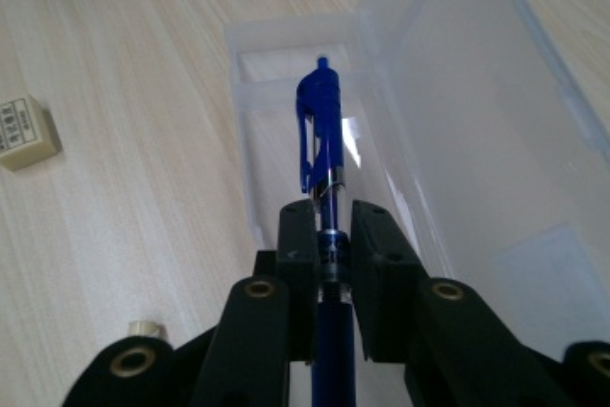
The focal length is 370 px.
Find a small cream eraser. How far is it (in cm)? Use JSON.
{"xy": [21, 138], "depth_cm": 17.0}
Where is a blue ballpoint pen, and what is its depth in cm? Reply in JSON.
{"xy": [317, 89], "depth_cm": 12.0}
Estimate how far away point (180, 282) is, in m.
0.159
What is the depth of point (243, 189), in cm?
17.7
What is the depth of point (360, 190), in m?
0.178
